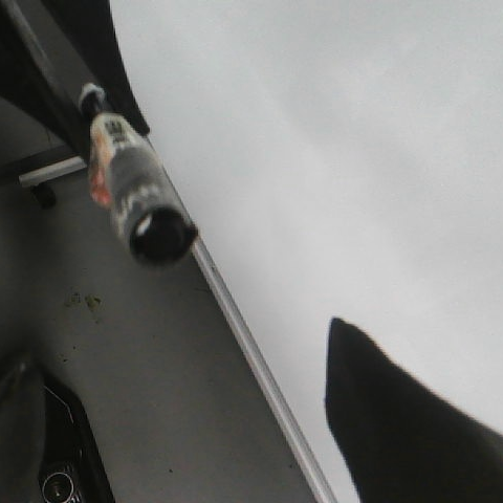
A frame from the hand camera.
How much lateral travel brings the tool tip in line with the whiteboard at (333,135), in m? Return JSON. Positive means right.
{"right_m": 0.109}

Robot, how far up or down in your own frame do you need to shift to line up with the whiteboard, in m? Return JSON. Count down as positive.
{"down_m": -0.009}

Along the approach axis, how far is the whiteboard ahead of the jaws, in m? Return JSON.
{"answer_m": 0.287}

